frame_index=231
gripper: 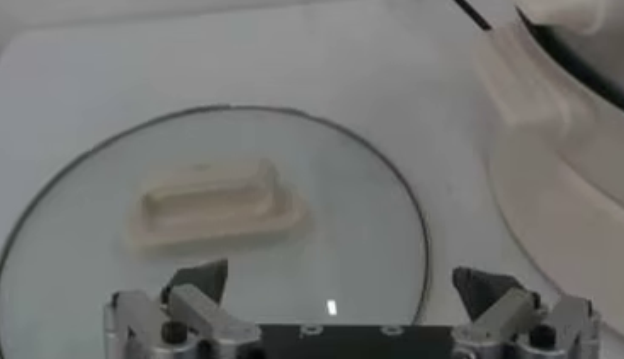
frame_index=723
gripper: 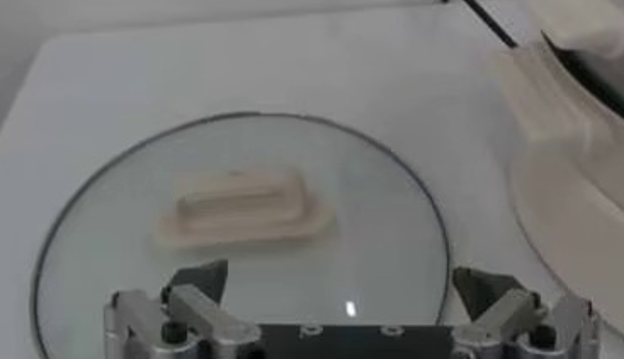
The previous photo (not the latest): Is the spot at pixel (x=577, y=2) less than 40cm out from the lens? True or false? true
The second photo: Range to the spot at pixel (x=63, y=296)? The camera is separated from the spot at pixel (x=63, y=296) by 36cm.
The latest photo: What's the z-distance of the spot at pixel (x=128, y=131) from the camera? Measured from the camera, the spot at pixel (x=128, y=131) is 48cm away.
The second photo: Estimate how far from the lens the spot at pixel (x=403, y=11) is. The spot at pixel (x=403, y=11) appears at a camera distance of 61cm.
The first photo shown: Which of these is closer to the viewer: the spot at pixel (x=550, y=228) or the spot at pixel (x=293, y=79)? Between the spot at pixel (x=550, y=228) and the spot at pixel (x=293, y=79), the lens is nearest to the spot at pixel (x=550, y=228).
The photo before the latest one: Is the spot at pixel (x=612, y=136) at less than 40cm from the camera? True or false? true
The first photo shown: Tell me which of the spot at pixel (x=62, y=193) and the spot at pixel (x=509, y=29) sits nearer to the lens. Measured from the camera, the closer of the spot at pixel (x=62, y=193) and the spot at pixel (x=509, y=29) is the spot at pixel (x=509, y=29).
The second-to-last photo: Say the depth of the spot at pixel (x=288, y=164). Along the camera's viewing axis, the spot at pixel (x=288, y=164) is 42cm out.
